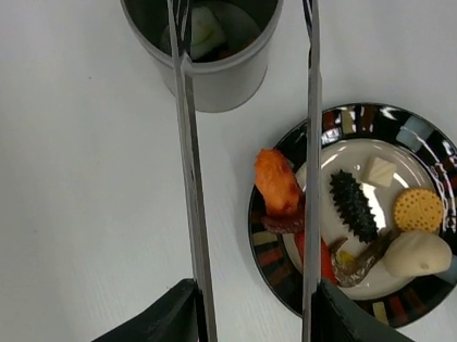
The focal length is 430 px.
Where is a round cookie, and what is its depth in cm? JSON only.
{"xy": [417, 211], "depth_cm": 41.2}
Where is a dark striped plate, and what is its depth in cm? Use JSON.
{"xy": [393, 125], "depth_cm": 40.5}
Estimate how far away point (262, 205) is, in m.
0.40
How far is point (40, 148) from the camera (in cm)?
41.4
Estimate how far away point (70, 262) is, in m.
0.43
